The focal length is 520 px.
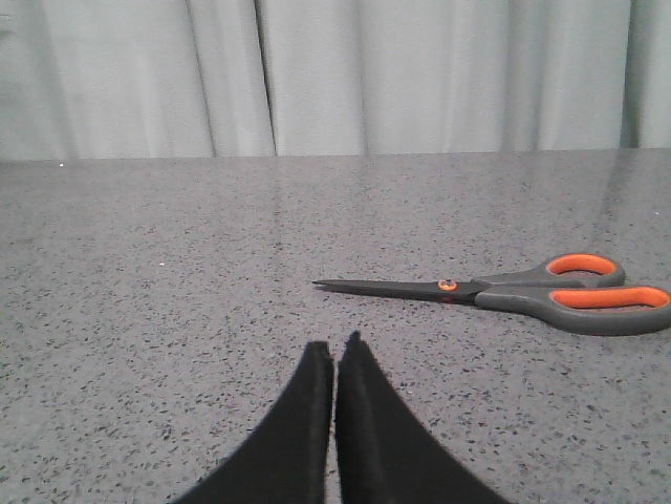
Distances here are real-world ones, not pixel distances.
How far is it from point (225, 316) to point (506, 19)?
1.431ft

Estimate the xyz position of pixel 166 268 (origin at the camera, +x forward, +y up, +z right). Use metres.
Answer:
(0.351, -0.025, -0.115)

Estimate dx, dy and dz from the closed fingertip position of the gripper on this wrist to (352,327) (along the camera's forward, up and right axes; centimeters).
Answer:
(16.6, -1.9, 0.9)

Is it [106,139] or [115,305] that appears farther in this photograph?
[106,139]

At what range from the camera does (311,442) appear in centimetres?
7.5

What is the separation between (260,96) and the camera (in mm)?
577

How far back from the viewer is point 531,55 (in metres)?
0.571

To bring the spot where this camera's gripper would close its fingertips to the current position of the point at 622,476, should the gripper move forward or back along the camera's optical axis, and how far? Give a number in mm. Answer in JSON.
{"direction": "forward", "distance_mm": 75}

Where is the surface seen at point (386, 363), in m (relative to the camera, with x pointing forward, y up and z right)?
(0.253, -0.065, 0.024)

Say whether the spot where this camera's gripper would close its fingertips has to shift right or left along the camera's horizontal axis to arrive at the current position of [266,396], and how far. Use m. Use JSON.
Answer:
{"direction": "left", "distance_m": 0.031}

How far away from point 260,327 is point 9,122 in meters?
0.482

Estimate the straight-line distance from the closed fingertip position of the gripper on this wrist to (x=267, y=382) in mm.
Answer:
135

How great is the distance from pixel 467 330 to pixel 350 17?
1.295 ft

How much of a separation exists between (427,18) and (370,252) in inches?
12.35

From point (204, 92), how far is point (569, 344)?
1.539ft

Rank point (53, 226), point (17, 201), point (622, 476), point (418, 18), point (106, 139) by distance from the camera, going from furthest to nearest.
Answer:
point (106, 139)
point (418, 18)
point (17, 201)
point (53, 226)
point (622, 476)

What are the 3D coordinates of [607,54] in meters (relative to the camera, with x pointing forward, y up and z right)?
(0.556, 0.188, 0.289)

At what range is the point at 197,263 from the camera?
35.8 cm

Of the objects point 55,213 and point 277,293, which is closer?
point 277,293

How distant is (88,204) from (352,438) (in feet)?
1.482

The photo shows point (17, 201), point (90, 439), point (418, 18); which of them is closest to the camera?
point (90, 439)

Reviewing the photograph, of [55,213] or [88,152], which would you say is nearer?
[55,213]

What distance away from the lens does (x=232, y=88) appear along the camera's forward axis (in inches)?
22.69

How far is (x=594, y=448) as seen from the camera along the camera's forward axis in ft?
0.665

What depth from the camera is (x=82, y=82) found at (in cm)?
58.2

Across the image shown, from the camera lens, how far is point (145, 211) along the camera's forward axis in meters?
0.452

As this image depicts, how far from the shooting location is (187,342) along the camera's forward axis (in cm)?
27.3
